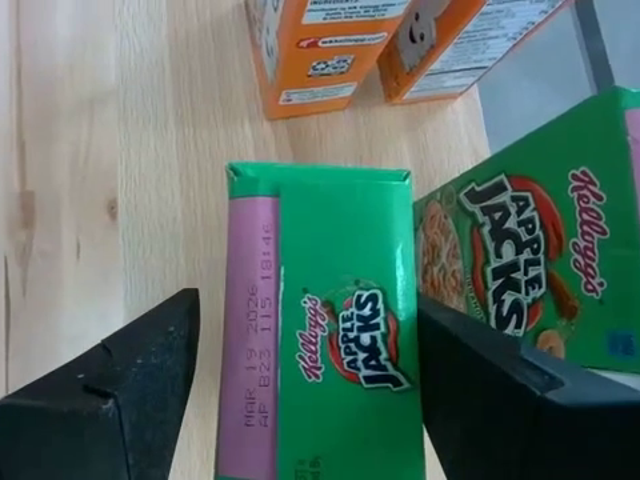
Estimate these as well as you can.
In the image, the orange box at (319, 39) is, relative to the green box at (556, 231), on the left.
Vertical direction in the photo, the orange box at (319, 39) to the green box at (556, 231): down.
